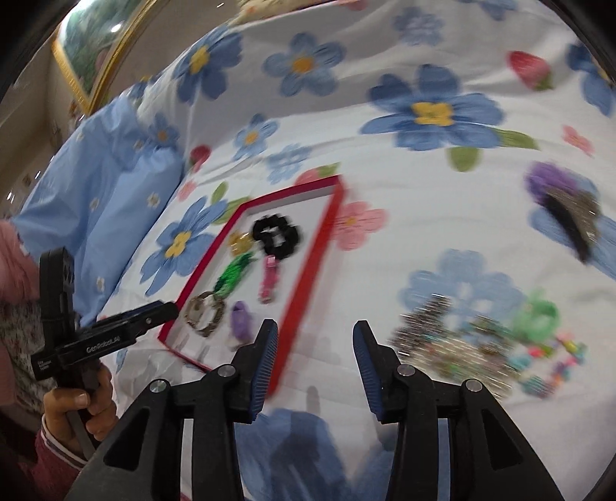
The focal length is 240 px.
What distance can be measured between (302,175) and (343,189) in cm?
12.1

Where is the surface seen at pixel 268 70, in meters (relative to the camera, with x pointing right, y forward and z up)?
(-0.103, 0.405, 0.448)

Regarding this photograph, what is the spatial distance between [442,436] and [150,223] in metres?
0.821

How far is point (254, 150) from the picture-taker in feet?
1.714

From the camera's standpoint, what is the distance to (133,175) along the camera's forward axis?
2.036ft

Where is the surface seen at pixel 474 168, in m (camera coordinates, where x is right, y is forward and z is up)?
(0.216, 0.243, 0.128)

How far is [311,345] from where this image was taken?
20.5cm

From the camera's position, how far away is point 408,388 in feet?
0.223

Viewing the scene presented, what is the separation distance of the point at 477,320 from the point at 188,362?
0.952 ft

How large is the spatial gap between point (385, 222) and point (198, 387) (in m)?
0.246

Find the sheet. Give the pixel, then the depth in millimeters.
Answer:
(424,193), 258 millimeters

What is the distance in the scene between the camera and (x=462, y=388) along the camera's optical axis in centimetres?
6.5

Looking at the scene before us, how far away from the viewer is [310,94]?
433 mm

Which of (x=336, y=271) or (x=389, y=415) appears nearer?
(x=389, y=415)

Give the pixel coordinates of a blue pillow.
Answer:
[108, 200]

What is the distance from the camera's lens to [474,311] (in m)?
0.160

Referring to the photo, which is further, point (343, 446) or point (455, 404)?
point (343, 446)

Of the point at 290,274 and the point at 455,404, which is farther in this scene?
the point at 290,274

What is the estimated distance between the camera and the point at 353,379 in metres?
0.170
